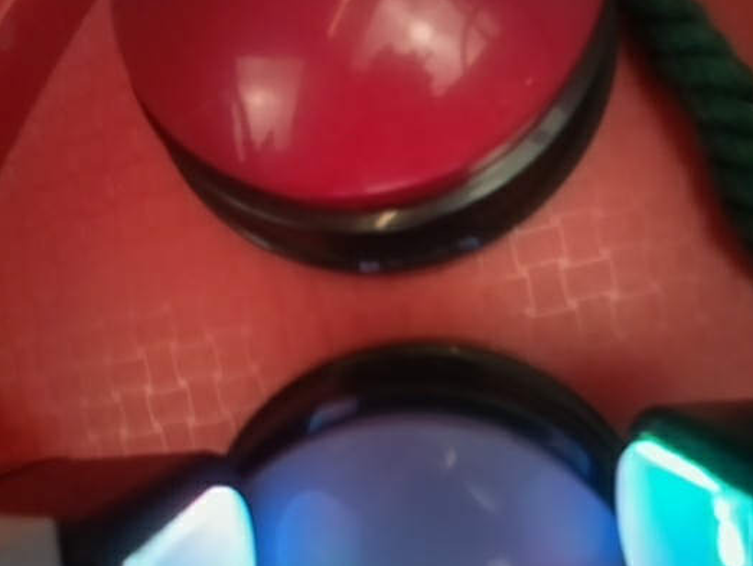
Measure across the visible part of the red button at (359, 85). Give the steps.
Actual size ≈ 5.9 cm
Edge pixels: (134, 85), (561, 85)
Apparent size = 561 - 134 = 427 px
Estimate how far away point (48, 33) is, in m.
0.087
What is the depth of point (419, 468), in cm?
6.7
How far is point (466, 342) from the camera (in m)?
0.091
